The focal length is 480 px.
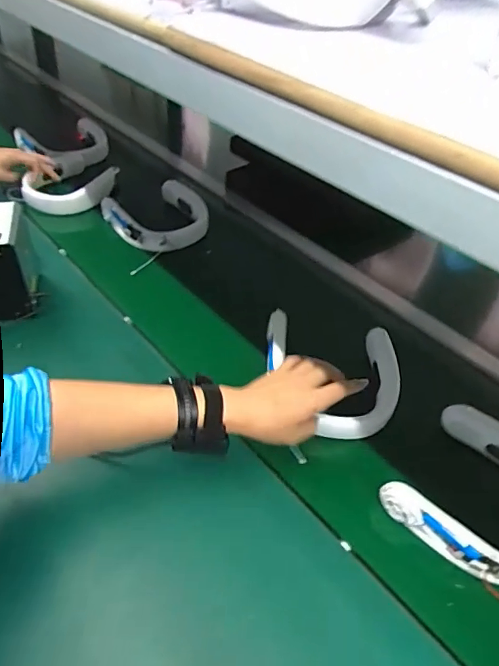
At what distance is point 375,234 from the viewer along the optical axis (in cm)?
115.5

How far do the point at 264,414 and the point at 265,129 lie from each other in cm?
30.4

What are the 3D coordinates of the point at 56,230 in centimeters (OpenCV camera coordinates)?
(-42.5, -22.4, 106.1)

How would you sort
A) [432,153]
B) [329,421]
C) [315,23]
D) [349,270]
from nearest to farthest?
[432,153], [315,23], [329,421], [349,270]

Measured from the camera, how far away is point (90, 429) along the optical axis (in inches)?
20.43

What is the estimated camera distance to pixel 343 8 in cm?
48.9

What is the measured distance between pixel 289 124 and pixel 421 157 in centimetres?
11.6

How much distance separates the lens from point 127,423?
52.8cm

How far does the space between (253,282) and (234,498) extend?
34.27 inches

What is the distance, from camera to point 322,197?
1132 millimetres

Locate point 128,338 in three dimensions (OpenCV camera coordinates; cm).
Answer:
(-20.1, 0.9, 80.3)

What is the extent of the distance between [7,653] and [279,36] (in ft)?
2.207

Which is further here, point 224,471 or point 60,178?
point 60,178

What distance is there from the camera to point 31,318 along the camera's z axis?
0.800m

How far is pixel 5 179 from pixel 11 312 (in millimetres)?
440

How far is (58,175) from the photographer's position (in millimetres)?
1149

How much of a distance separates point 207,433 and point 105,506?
0.169 meters

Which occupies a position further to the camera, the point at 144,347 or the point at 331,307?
the point at 331,307

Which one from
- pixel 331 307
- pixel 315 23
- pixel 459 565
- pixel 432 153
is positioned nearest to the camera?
pixel 432 153

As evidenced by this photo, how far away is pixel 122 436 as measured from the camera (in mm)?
530

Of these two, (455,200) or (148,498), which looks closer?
(455,200)

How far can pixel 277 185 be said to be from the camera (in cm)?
116.9

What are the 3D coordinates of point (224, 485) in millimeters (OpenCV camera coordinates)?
(-33, 198, 628)
